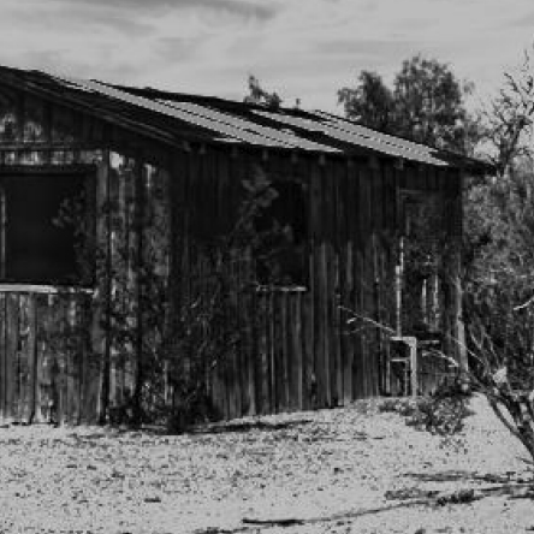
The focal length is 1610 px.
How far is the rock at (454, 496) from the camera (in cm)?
1071.9
